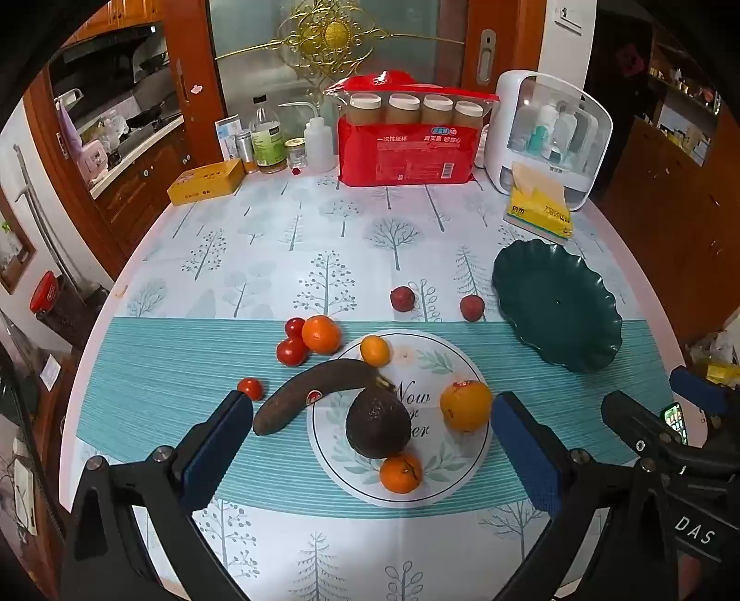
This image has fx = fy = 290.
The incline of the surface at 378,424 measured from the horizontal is 5 degrees.
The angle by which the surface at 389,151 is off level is 83 degrees.
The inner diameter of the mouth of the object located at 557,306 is 21.8 cm.
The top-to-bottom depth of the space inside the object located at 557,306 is 1.8 cm.
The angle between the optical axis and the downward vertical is 37 degrees.
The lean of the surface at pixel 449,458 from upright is 90 degrees.
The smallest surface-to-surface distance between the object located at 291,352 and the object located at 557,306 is 23.8 cm.
